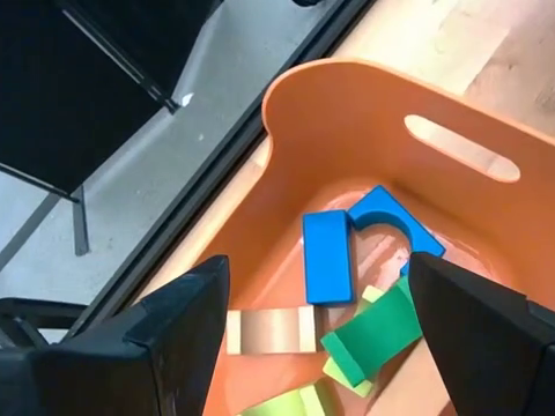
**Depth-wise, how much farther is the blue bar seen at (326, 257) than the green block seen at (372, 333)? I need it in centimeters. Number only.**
3.6

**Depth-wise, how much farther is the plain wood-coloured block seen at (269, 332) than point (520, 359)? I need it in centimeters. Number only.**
18.8

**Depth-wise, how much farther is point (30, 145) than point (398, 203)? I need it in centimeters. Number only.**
98.0

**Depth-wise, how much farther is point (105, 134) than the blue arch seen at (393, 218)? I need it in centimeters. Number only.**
112.1

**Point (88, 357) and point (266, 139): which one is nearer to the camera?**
point (88, 357)

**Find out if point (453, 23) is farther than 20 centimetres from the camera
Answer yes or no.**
yes

